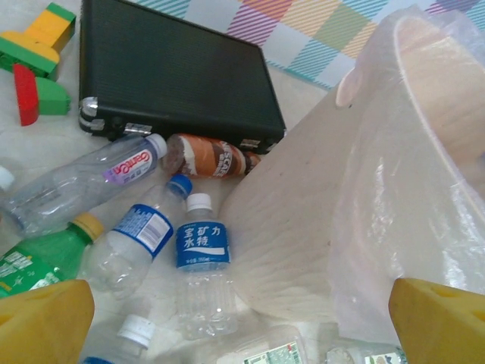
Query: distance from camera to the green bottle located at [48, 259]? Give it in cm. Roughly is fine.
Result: 25 cm
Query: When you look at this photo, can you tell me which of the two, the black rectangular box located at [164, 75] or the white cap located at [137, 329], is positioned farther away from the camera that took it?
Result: the black rectangular box
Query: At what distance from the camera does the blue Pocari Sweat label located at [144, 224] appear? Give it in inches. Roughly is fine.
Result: 12 in
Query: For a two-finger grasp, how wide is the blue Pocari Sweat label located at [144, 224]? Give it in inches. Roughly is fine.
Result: 2 in
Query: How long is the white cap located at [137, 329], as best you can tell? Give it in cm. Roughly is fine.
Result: 3 cm
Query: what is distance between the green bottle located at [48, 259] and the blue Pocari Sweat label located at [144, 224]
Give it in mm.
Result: 89 mm
